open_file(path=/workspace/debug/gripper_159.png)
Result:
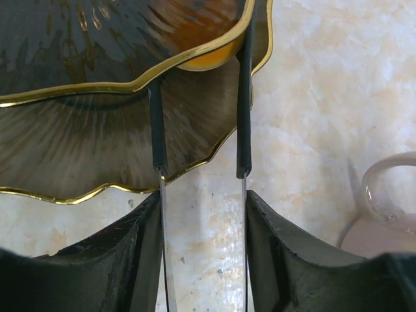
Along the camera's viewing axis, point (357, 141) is 242 mm out.
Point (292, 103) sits 236 mm from the camera.
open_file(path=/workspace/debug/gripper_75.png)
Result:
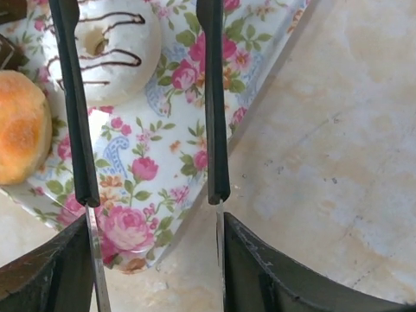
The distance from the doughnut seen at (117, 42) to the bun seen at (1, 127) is 80 mm.
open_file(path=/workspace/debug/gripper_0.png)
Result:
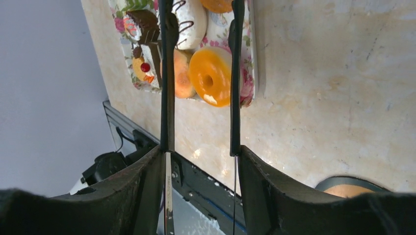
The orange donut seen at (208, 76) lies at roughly 235 mm from the camera.
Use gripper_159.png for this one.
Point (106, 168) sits 177 mm from the camera.
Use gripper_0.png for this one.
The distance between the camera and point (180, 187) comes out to 473 mm.
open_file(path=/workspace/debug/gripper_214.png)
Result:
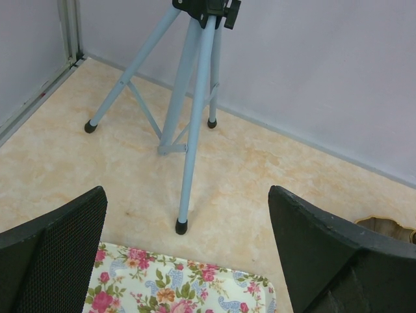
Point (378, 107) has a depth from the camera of 588 mm.
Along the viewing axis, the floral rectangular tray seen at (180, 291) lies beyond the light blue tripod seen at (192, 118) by 60 mm.
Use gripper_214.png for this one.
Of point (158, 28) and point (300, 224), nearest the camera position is point (300, 224).
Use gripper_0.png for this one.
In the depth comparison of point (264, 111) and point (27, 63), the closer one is point (264, 111).
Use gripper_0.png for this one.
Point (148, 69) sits 305 mm from the camera.
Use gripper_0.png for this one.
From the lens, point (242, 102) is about 239 mm away.
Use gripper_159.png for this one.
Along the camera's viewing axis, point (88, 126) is 192 mm out.
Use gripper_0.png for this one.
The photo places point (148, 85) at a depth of 402 mm.
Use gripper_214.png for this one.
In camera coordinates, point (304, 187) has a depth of 580 mm.
